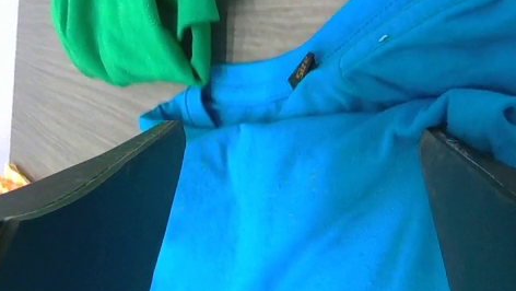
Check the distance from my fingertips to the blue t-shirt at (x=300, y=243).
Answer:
I'd put it at 0.056 m.
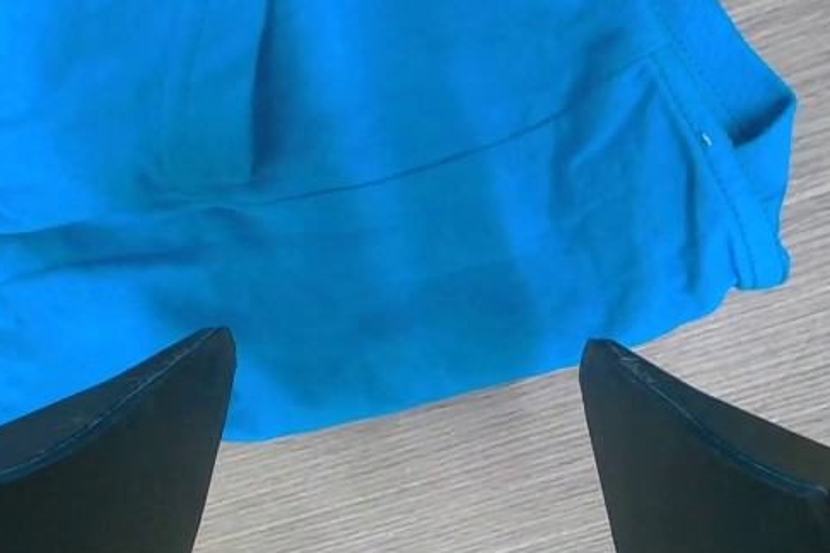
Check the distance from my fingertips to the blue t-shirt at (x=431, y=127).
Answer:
I'd put it at 0.069 m.
